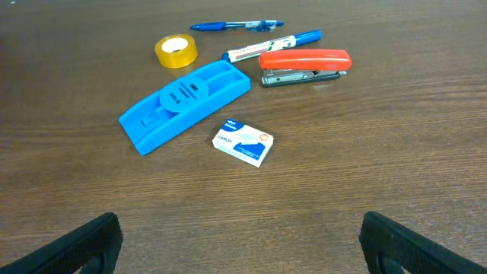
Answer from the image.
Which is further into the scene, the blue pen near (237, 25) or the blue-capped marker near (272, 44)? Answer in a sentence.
Between the blue pen near (237, 25) and the blue-capped marker near (272, 44), the one lying at greater depth is the blue pen.
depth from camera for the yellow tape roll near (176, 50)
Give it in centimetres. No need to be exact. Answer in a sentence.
The yellow tape roll near (176, 50) has a depth from the camera of 34 centimetres.
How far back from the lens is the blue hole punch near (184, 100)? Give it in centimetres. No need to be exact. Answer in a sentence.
In this image, the depth of the blue hole punch near (184, 100) is roughly 26 centimetres.
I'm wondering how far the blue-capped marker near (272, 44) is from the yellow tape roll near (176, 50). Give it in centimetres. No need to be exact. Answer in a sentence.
The distance of the yellow tape roll near (176, 50) from the blue-capped marker near (272, 44) is about 13 centimetres.
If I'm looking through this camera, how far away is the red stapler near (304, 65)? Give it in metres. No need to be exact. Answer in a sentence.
The camera sees the red stapler near (304, 65) at a depth of 0.27 metres.
